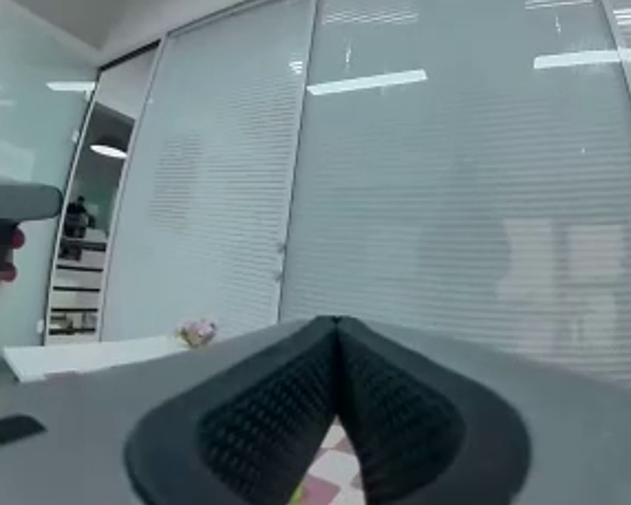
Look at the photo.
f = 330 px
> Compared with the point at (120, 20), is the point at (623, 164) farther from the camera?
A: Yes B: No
B
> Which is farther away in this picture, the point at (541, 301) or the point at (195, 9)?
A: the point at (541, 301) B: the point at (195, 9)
B
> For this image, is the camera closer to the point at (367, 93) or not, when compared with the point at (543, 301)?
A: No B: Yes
A
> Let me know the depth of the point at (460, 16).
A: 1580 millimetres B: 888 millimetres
B
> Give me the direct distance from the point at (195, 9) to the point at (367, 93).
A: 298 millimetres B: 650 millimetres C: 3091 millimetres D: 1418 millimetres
D
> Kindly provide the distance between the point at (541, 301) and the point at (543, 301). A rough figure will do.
6 millimetres
